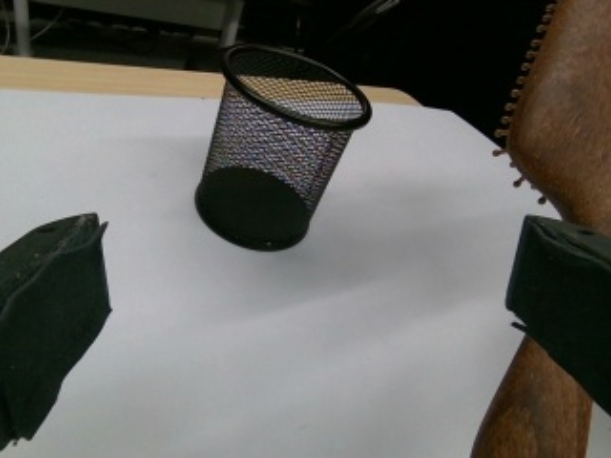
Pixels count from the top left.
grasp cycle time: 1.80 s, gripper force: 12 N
Is pixel column 272, row 199 or is the spot seen at column 602, row 105 the farther one from the camera?
Answer:
pixel column 272, row 199
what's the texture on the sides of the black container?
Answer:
Fine open wire mesh
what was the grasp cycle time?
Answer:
The grasp cycle time was 1.80 s.
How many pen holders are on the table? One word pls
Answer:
One
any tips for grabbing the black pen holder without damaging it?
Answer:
Grip it gently around the sides so the thin walls don't bend.
